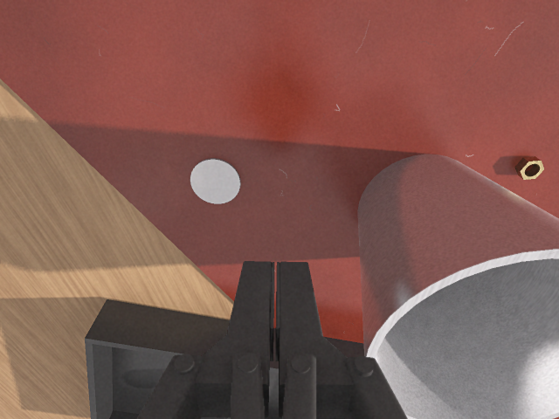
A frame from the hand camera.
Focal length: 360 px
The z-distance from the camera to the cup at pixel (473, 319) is 16.2 centimeters.
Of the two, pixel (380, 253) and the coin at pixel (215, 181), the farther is the coin at pixel (215, 181).
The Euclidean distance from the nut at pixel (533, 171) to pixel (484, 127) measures 3.6 centimeters.
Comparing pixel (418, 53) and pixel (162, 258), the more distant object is pixel (162, 258).
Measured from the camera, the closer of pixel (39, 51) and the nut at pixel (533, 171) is pixel (39, 51).
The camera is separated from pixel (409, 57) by 14.8 centimeters.
